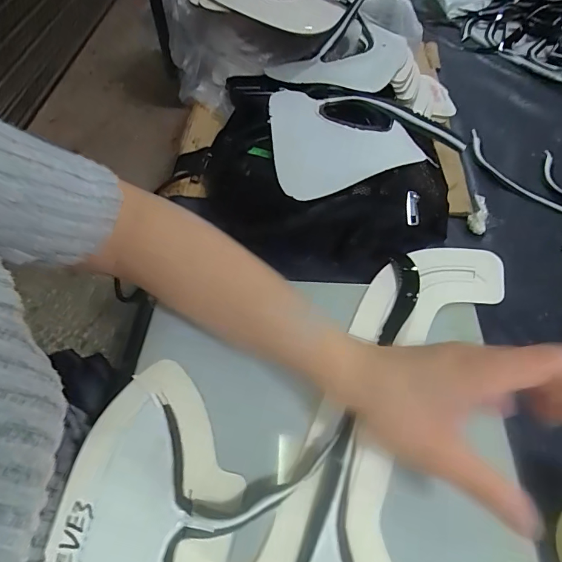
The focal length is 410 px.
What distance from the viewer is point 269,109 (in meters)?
0.427

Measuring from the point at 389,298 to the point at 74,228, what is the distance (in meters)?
0.254

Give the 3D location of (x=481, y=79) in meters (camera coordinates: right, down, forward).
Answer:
(0.335, -0.336, 0.642)

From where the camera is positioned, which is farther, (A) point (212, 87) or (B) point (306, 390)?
(A) point (212, 87)

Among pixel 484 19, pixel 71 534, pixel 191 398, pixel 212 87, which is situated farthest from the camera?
pixel 484 19

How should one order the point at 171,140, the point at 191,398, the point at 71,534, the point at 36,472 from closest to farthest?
1. the point at 36,472
2. the point at 71,534
3. the point at 191,398
4. the point at 171,140

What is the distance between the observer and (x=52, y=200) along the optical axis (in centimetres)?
25.7

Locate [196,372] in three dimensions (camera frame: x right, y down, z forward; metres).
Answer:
(-0.066, 0.072, 0.341)

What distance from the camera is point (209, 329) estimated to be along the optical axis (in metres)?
0.358

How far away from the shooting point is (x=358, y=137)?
390mm

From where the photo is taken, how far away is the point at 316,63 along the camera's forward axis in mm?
529

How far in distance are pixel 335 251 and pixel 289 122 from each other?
14.1 centimetres

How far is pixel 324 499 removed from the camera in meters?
0.282

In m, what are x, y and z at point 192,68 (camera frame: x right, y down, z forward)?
(-0.124, -0.301, 0.572)

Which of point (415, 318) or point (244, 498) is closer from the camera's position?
point (244, 498)

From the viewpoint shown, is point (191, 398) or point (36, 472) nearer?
point (36, 472)

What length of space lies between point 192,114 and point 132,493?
457 millimetres

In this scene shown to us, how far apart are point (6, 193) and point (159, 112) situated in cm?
161.1

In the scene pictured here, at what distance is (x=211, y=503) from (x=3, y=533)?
12.4 cm

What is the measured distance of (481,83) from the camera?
0.637 m

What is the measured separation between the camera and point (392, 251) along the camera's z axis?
406 millimetres

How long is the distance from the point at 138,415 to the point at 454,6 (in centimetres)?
87.0

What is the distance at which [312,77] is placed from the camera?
0.530m
